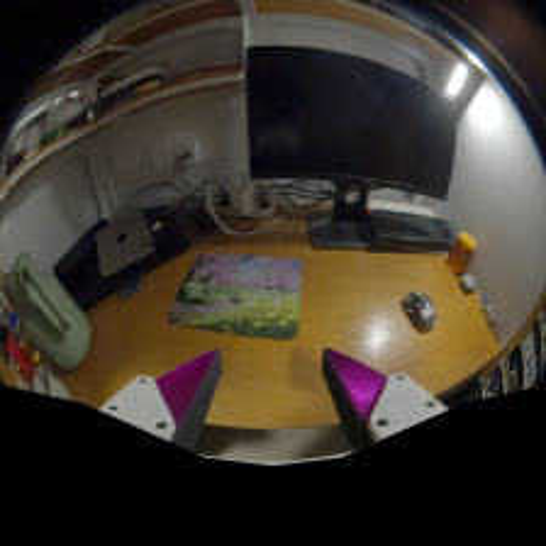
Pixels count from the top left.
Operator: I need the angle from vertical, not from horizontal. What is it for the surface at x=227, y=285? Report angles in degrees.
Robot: About 89 deg.
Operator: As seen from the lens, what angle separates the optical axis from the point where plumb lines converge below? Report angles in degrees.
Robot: About 45 deg.
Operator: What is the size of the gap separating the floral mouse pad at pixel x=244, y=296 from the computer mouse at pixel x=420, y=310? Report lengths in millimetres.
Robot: About 235 mm.
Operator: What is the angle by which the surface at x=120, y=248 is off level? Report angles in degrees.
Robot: About 7 deg.
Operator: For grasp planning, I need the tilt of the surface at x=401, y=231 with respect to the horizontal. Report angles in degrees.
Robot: About 14 deg.
